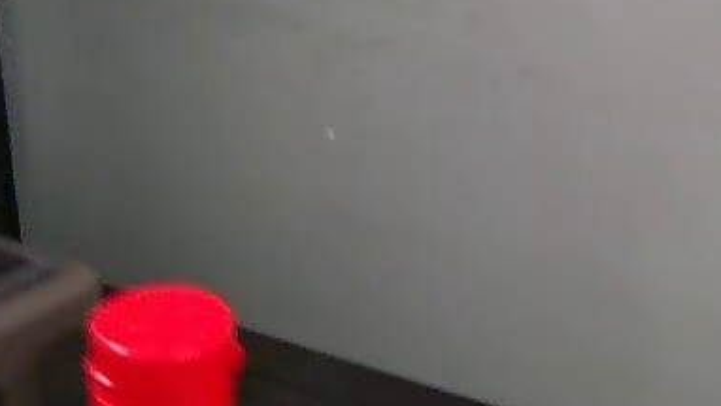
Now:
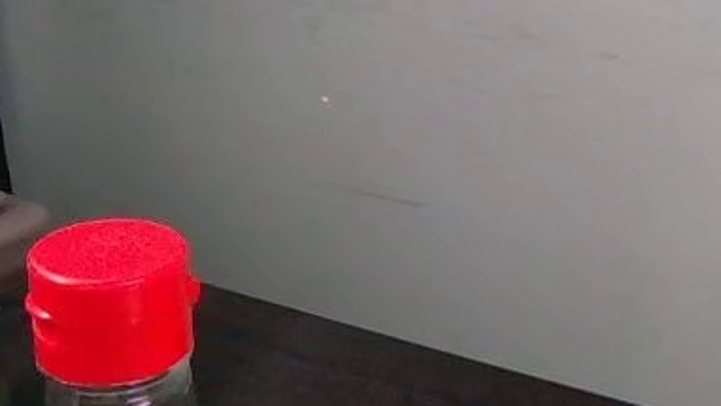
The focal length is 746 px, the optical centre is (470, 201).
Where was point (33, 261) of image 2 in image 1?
[96, 333]
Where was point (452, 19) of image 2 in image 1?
[457, 60]
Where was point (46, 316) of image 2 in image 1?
[109, 383]
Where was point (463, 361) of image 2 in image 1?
[465, 400]
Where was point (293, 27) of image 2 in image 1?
[302, 63]
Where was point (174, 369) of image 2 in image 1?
out of view
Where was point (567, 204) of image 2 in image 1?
[566, 241]
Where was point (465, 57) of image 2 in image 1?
[469, 97]
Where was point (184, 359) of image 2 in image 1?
out of view
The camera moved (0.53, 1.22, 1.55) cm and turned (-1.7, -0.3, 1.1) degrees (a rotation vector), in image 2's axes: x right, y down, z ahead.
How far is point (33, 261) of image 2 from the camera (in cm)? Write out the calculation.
Match in image 1: (96, 333)
Lens distortion: small
With the camera's turn undone = (96, 333) rotated by (1.7, 0.3, -1.1) degrees = (105, 317)
Parallax in x = 105 - 33 = 72 px
Pixels from centre = 105 - 470 = -365 px
Depth = (focal length · move right - pixels from centre · move ahead) / parallax = (746 · 0.53 - (-365) · 1.55) / 72 = (395.38 - (-565.75)) / 72 = 961.13 / 72 = 13.3 cm
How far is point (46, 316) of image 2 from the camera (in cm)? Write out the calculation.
Match in image 1: (109, 383)
Lens distortion: small
With the camera's turn undone = (109, 383) rotated by (1.7, 0.3, -1.1) degrees = (120, 366)
Parallax in x = 120 - 46 = 74 px
Pixels from centre = 120 - 470 = -350 px
Depth = (focal length · move right - pixels from centre · move ahead) / parallax = (746 · 0.53 - (-350) · 1.55) / 74 = (395.38 - (-542.5)) / 74 = 937.88 / 74 = 12.7 cm
